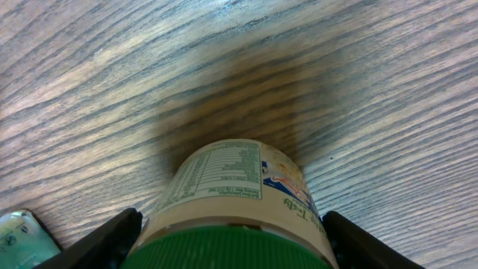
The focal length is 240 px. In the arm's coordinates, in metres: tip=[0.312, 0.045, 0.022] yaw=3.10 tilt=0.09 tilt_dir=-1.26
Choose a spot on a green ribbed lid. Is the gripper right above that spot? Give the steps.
Green ribbed lid: pixel (214, 246)
Spot straight below the gripper: (238, 181)
Error right in the image: about -0.004 m
Error up in the image: about 0.021 m, after correcting for the viewing angle (in raw pixels, the point is below the landing spot)
Image right, in the arm's axes = (cos(yaw), sin(yaw)) = (cos(3.10), sin(3.10)) = (-0.999, 0.042)
Image up, in the arm's axes = (-sin(yaw), cos(yaw)) = (-0.042, -0.999)
Move = error right * image right + error up * image up = -0.004 * (-0.999, 0.042) + 0.021 * (-0.042, -0.999) = (0.003, -0.021) m
New position = tip + move = (0.312, 0.045) + (0.003, -0.021) = (0.315, 0.024) m
Distance to move = sqrt(0.003^2 + (-0.021)^2) = 0.021 m
Lined up (within 0.02 m)? 0.021 >= 0.02, so no
